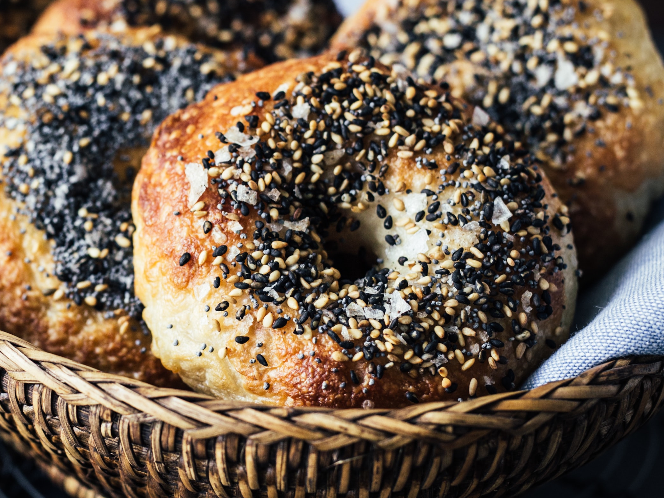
For the log: distance between point (279, 318) and the bagel at (347, 242)? I need it in mm.
37mm
So how far is point (591, 49) from point (177, 345)? I need it in mm.
141mm
How far does the bagel at (347, 242) lie from the point of view of this shot? I need it in mm.
388mm
how far away is point (170, 306) from the camera in this shot
I need it in mm.
367mm
